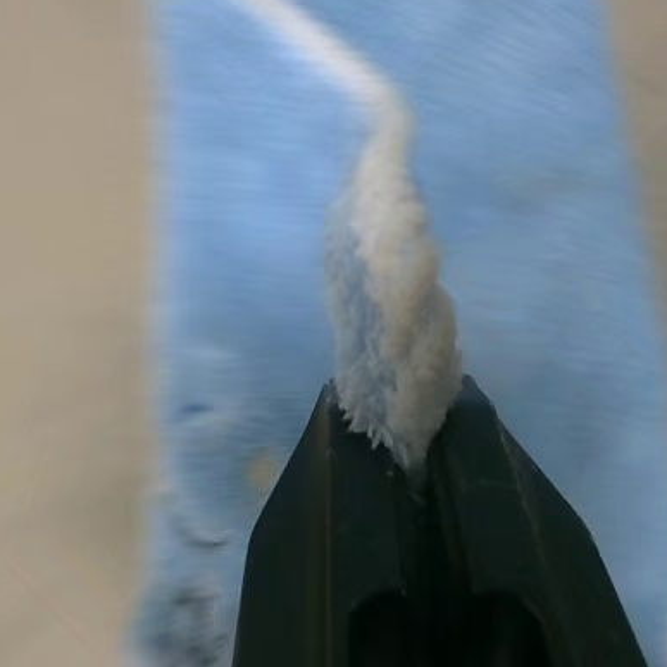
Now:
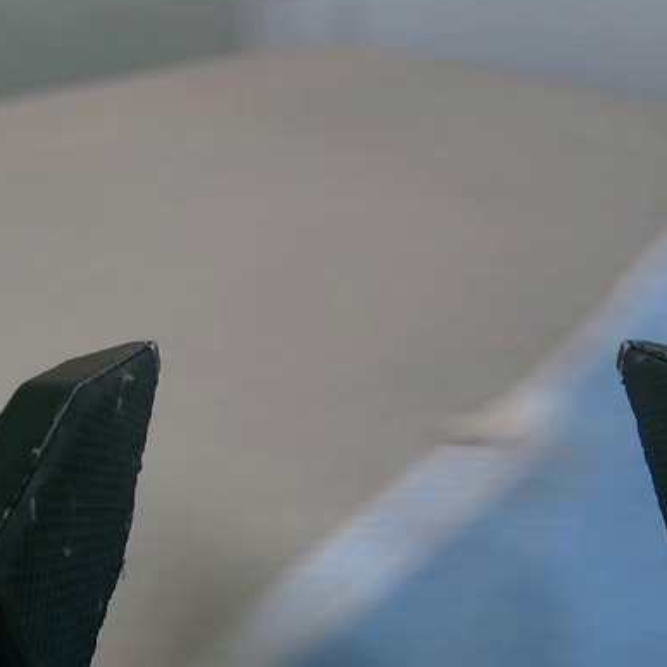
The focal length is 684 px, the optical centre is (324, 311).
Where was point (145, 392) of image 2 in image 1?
on the gripper
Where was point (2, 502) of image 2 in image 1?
on the gripper
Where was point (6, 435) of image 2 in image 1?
on the gripper
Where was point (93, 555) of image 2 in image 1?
on the gripper
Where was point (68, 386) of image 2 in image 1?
on the gripper
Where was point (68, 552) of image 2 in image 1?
on the gripper
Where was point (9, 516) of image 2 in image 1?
on the gripper
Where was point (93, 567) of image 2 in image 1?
on the gripper
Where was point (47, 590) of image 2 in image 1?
on the gripper
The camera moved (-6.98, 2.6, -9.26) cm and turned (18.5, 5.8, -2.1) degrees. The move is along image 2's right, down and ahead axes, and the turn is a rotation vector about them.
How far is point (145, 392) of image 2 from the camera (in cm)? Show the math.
In image 1: it moves with the camera, so can't triangulate
Estimated depth: about 9.7 cm
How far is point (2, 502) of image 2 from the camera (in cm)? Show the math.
In image 1: it moves with the camera, so can't triangulate
Estimated depth: about 6.0 cm
